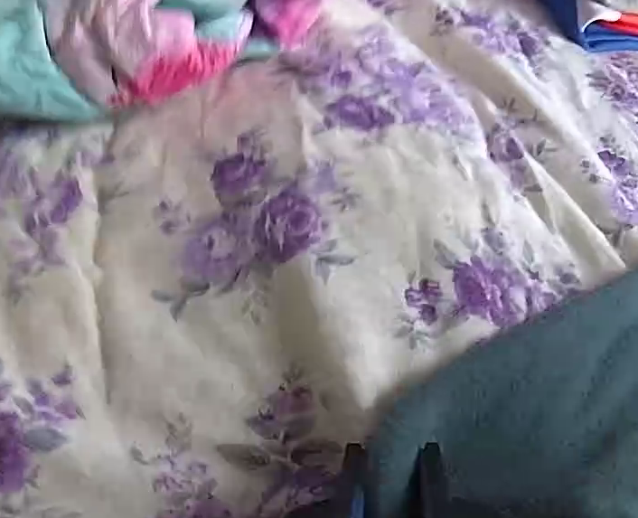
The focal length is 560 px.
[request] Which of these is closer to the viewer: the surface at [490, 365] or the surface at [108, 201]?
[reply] The surface at [490, 365].
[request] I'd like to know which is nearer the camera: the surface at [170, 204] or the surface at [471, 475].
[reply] The surface at [471, 475].
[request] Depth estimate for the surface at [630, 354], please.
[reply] 14.5 cm.
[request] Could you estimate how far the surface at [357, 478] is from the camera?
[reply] 10.3 cm.
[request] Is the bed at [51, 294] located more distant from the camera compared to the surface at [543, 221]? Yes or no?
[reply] No.
